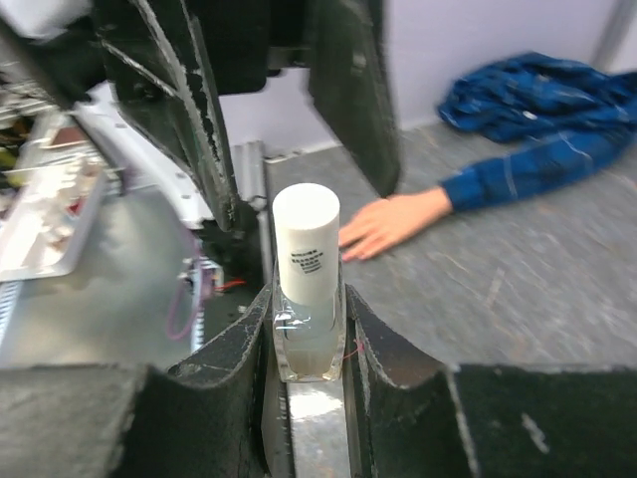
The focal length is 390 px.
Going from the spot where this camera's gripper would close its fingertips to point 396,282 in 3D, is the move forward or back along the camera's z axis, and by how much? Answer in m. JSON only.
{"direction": "forward", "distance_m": 0.435}

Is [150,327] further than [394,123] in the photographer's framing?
Yes

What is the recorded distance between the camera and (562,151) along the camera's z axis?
608 mm

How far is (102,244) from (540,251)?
0.754 meters

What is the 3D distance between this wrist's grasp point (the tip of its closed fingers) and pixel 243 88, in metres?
0.093

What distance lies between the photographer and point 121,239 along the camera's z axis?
72.9 cm

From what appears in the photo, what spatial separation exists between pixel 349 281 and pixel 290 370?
487mm

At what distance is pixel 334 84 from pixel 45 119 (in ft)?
3.864

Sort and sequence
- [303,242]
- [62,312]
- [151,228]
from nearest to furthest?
[303,242], [62,312], [151,228]

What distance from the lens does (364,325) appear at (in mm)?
113

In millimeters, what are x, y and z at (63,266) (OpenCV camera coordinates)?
(-449, 47, 683)

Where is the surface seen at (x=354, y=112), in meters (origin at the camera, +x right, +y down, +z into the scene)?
(0.013, -0.044, 0.134)

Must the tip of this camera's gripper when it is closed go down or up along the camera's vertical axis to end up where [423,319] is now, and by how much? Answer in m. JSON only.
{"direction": "down", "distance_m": 0.090}

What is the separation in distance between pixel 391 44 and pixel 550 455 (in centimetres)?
78.5

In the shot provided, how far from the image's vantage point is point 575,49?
773 mm

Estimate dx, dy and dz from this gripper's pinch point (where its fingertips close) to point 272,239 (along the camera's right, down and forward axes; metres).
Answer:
(-0.075, -0.021, 0.527)

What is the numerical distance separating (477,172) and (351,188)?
21.6cm

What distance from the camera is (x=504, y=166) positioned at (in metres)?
0.594

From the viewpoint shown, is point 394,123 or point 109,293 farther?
point 109,293

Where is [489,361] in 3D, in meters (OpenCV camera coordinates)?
(0.221, 0.156, 0.495)

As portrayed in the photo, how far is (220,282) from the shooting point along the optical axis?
0.629 m

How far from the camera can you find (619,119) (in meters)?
0.597

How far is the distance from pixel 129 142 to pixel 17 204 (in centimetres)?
49.7

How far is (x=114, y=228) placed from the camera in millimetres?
748

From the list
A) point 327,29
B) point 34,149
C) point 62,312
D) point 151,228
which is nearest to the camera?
point 327,29

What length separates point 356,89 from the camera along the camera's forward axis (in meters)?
0.130

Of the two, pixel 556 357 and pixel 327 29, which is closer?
pixel 327 29
